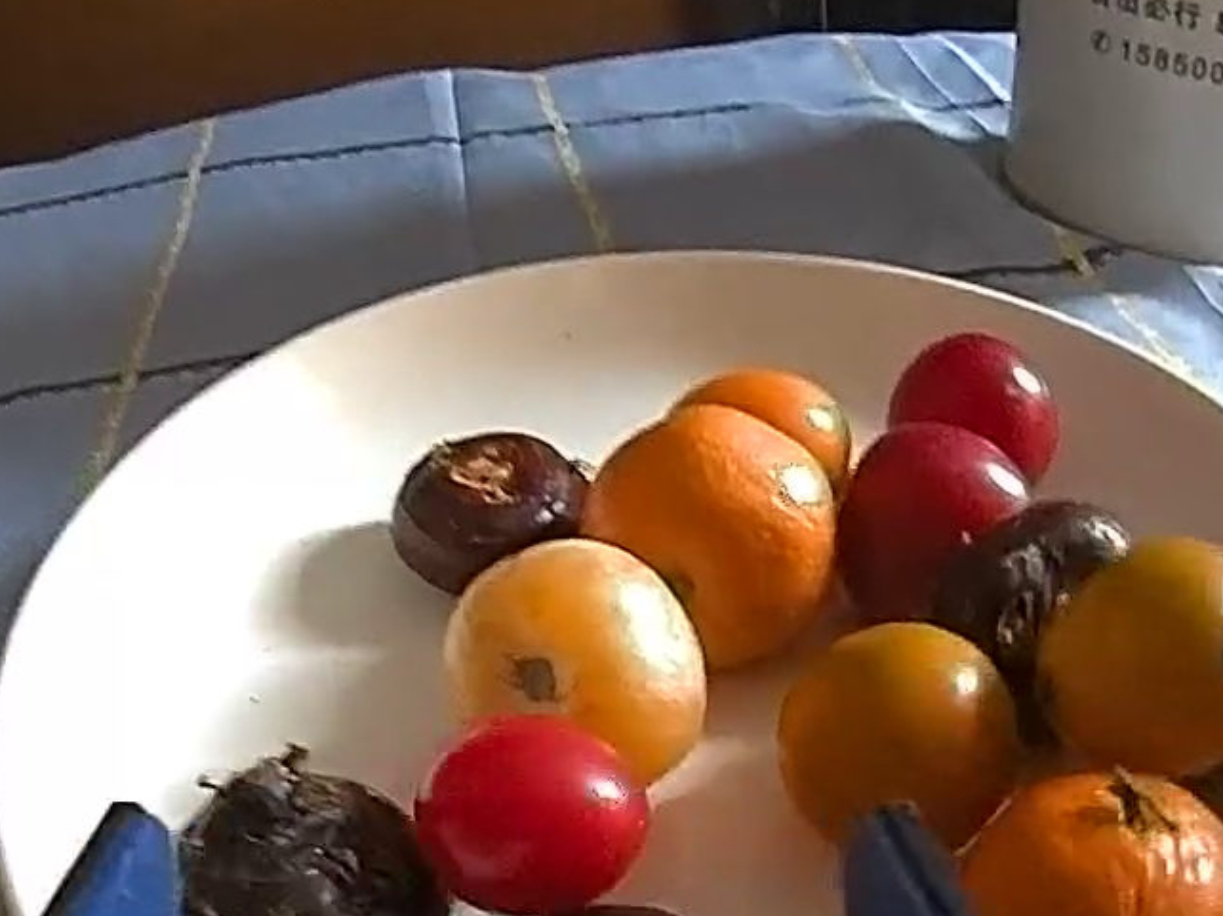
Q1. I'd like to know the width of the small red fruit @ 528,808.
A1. Roughly 2.9 centimeters

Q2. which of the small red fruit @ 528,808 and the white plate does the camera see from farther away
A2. The white plate

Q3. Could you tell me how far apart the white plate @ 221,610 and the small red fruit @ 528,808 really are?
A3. Roughly 10.4 centimeters

